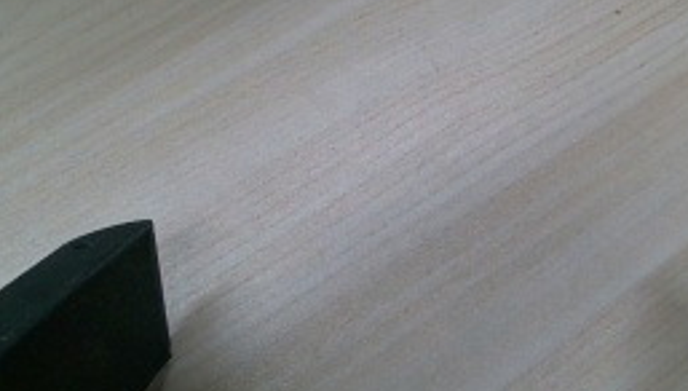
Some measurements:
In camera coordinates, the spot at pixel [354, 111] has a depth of 171 millimeters.
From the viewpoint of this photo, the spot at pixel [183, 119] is 174 millimeters away.
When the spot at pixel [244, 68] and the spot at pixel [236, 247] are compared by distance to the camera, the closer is the spot at pixel [236, 247].
